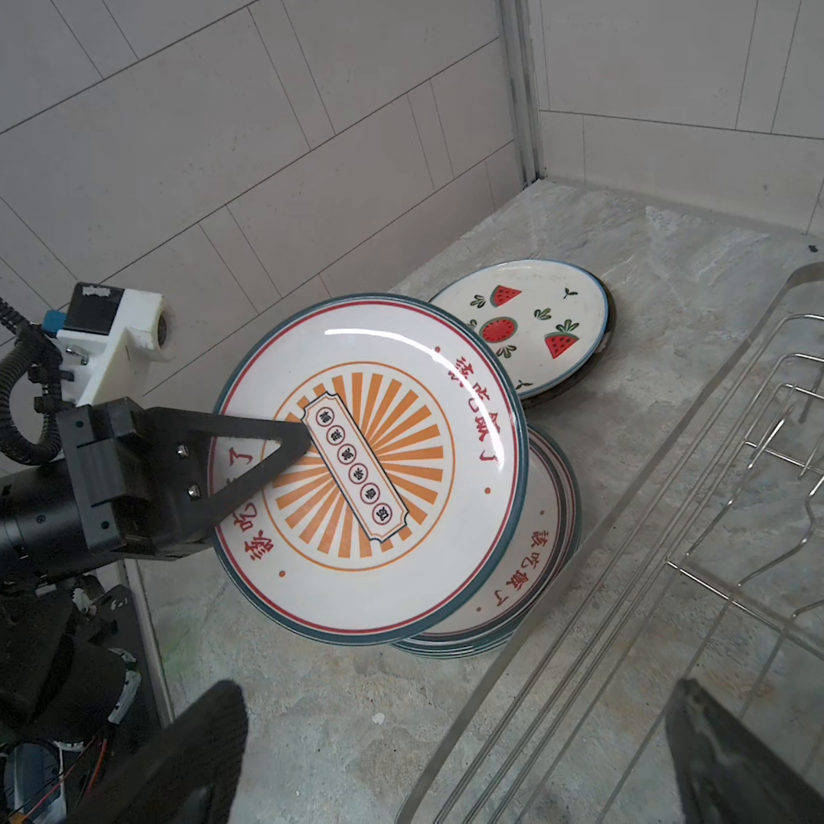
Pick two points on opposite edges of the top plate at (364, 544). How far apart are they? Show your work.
Physical size ≈ 18.0 cm
Edges: (370, 643), (372, 295)
Size in the image = √((372 − 370)² + (643 − 295)²) = 348 px
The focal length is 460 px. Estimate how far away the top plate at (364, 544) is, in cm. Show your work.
Distance from the camera = focal length × physical size / size in the image = 460 × 18.0 / 348 = 23.8 cm
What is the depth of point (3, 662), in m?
0.282
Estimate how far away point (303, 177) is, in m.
0.574
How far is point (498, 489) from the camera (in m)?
0.243
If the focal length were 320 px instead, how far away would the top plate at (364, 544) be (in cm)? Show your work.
Distance from the camera = focal length × physical size / size in the image = 320 × 18.0 / 348 = 16.6 cm
